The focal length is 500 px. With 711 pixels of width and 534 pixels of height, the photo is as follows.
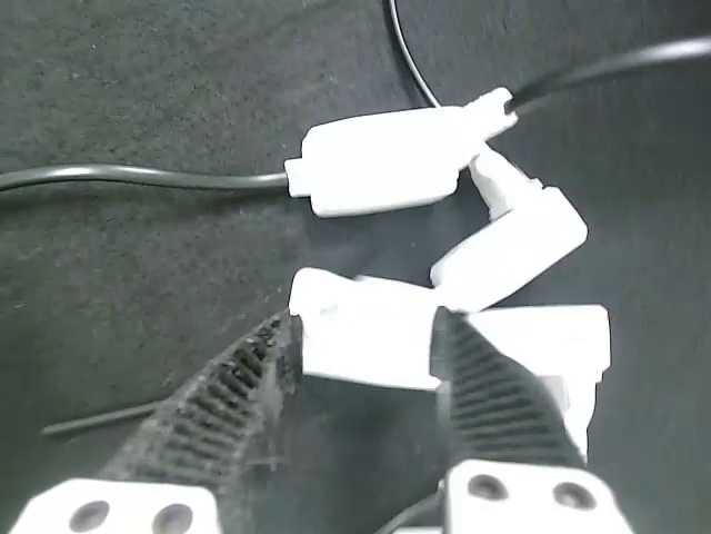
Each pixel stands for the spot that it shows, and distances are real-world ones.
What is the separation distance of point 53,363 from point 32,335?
11 millimetres

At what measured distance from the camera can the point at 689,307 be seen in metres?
0.217

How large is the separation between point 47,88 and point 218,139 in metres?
0.058

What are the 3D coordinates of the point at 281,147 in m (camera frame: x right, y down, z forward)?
(-0.025, -0.041, 0.186)

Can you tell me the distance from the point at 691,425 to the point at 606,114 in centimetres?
13.6

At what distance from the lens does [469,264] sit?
0.564ft

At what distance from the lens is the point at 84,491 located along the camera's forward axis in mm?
75

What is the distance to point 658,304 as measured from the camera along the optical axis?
213mm

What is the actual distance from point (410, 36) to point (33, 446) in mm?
197

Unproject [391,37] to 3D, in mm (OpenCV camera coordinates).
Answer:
(17, -87, 199)

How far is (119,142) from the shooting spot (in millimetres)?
173

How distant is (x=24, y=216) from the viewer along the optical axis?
0.165 metres

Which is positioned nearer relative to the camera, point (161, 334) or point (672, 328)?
point (161, 334)

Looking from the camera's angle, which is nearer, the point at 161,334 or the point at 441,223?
the point at 161,334

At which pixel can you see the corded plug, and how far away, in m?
[382,167], 0.168 m

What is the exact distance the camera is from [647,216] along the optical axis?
0.711 ft

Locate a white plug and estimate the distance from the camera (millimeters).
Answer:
[356,346], 156 millimeters

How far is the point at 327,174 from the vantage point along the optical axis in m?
0.169

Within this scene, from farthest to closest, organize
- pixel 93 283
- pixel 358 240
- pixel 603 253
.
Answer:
pixel 603 253, pixel 358 240, pixel 93 283
